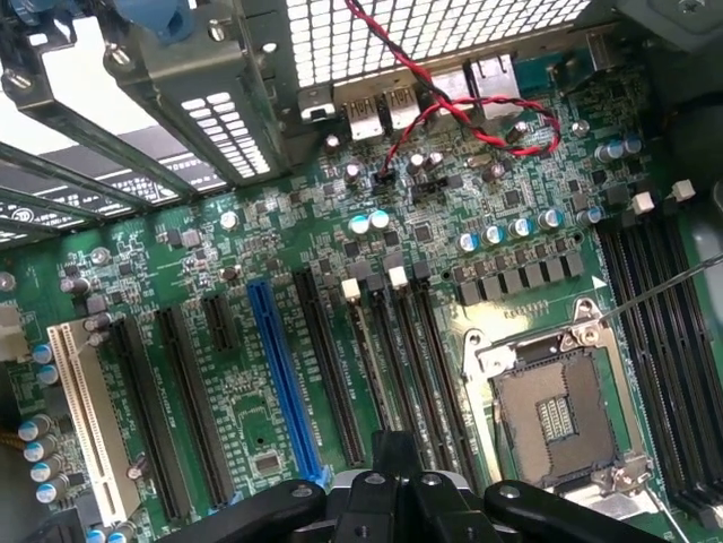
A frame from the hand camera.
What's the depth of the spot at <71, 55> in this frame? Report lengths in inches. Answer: About 3.6 in from the camera.
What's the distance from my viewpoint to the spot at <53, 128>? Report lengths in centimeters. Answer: Close to 10.1 cm.
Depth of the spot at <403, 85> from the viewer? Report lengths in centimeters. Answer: That's 18.7 cm.
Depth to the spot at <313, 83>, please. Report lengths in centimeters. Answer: Looks like 16.4 cm.
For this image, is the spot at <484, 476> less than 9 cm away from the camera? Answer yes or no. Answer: no
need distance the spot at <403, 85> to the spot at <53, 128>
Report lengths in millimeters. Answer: Around 132 mm, point to point.
